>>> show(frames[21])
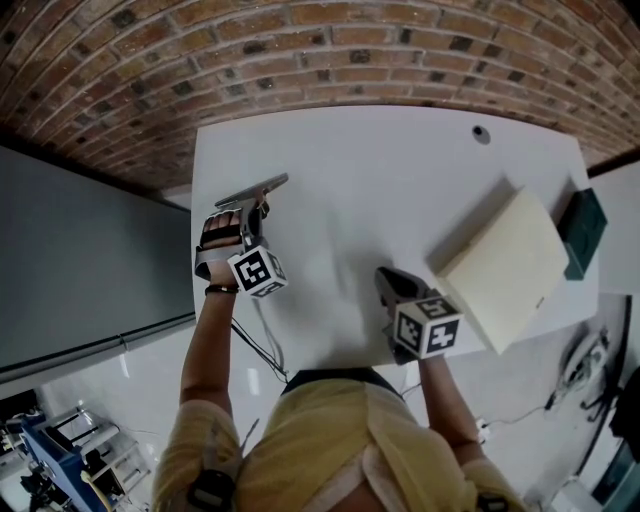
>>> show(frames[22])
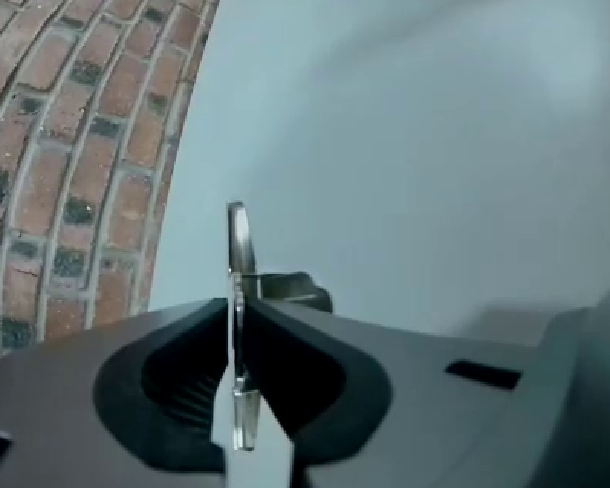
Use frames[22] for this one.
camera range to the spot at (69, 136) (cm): 16.8
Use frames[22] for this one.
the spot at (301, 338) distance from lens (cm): 8.0
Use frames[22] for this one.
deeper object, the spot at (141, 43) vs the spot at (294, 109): spot at (141, 43)
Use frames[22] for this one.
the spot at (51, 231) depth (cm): 17.0
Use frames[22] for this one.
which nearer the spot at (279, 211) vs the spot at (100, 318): spot at (279, 211)
